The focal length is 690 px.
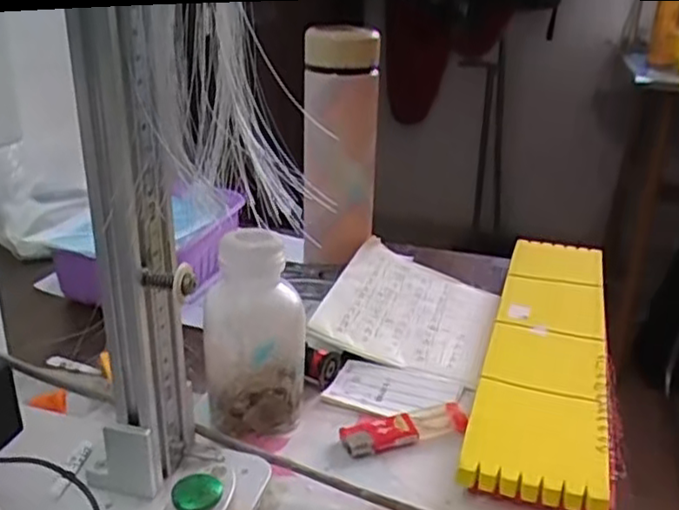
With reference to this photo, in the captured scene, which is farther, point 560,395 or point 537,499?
point 560,395

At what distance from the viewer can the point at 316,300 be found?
0.601 meters

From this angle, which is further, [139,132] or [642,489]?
[642,489]

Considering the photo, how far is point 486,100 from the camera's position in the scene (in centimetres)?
156.4

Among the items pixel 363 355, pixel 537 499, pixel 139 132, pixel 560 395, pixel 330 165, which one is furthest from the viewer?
pixel 330 165

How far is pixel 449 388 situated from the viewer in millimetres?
488

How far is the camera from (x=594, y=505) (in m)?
0.366

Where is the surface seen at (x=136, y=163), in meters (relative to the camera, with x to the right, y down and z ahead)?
(-0.089, -0.040, 0.303)

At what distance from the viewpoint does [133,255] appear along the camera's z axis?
0.317 metres

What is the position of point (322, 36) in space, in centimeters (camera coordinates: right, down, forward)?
(-1.3, -16.9, 53.5)

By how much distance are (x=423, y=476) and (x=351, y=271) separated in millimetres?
210

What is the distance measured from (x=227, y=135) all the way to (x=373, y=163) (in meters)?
0.133

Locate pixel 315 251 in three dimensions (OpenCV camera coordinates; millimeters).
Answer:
(-23, -4, 654)

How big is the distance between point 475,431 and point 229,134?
1.137 ft

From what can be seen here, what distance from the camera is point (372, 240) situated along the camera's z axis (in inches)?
23.90

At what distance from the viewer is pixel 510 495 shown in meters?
0.384

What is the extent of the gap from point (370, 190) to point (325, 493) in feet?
0.959

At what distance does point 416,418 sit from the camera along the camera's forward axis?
453 mm

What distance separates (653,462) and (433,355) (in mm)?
975

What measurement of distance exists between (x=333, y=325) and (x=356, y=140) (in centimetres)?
16.8

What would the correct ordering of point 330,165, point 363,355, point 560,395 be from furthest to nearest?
point 330,165
point 363,355
point 560,395

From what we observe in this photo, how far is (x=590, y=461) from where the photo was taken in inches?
15.63

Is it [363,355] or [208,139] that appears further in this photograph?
[208,139]
